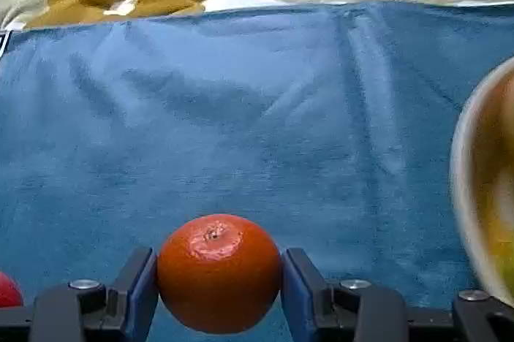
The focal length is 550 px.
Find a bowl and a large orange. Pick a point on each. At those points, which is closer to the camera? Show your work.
Bowl: at (490, 201), depth ≈ 23.2 cm
Large orange: at (217, 264), depth ≈ 12.6 cm
Compare the depths: 12.6 < 23.2
Closer to the camera: large orange
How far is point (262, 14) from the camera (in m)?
0.344
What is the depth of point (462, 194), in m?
0.206
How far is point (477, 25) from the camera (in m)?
0.319
